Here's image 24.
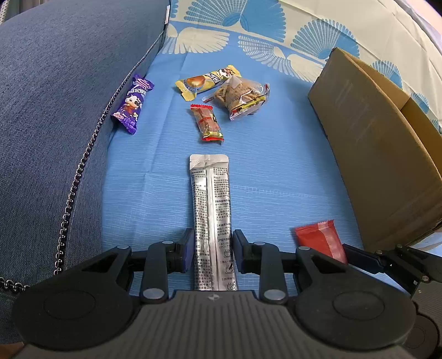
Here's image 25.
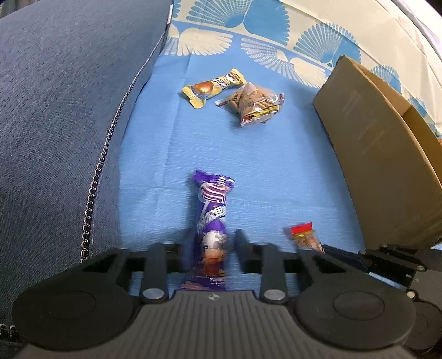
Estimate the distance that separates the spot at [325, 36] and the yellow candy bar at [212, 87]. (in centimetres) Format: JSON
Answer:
{"result_cm": 48.0}
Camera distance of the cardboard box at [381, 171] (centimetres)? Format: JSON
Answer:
{"result_cm": 20.8}
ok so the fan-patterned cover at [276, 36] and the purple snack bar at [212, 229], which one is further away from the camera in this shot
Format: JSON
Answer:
{"result": "fan-patterned cover"}
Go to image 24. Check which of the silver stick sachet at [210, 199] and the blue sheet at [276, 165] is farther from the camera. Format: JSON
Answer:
{"result": "blue sheet"}
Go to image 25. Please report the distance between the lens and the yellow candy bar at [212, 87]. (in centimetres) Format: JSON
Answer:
{"result_cm": 27.9}
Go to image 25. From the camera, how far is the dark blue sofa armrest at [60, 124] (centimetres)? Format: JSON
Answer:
{"result_cm": 8.7}
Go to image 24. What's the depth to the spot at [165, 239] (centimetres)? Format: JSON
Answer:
{"result_cm": 16.4}
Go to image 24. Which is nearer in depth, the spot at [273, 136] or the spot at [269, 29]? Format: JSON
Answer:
{"result": "spot at [273, 136]"}
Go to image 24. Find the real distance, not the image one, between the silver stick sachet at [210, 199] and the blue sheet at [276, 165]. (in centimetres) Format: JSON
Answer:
{"result_cm": 11.1}
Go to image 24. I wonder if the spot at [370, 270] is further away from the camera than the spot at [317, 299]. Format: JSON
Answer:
{"result": true}
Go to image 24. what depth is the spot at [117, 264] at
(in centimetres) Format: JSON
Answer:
{"result_cm": 7.2}
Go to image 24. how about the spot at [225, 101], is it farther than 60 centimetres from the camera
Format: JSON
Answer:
{"result": false}
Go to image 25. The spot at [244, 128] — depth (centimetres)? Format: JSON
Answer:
{"result_cm": 27.6}
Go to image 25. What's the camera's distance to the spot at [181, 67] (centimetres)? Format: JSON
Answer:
{"result_cm": 34.4}
